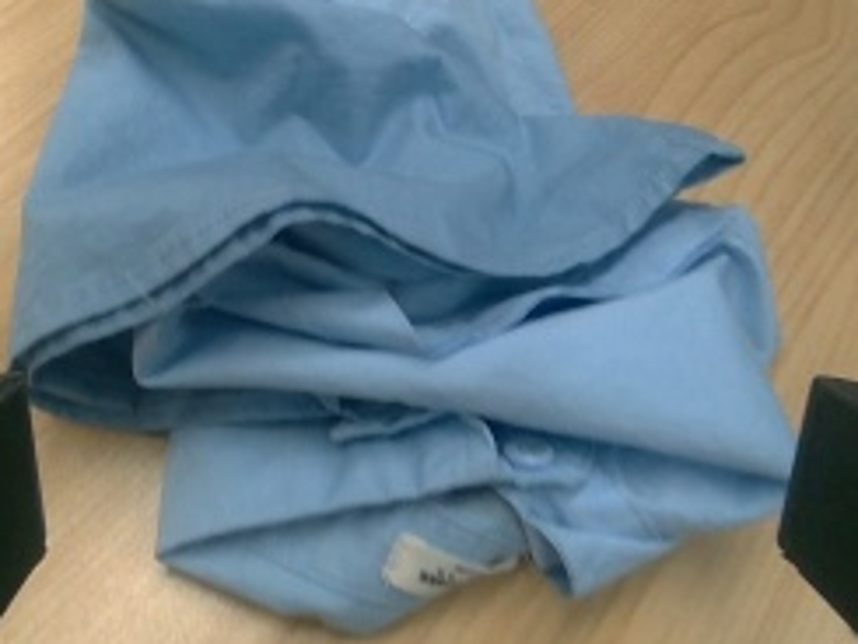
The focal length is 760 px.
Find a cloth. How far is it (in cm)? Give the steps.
Pixel: (383, 281)
Opposite edges: (19, 290), (768, 290)
Apparent size = 768 - 19 = 749 px
Physical size ~ 18.0 cm
Distance from the camera = focal length * physical size / apparent size = 760 * 18.0 / 749 = 18.3 cm
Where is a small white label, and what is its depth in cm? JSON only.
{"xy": [425, 568], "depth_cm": 17.1}
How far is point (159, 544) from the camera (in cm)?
18.1
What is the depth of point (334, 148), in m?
0.21
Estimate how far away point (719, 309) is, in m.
0.17
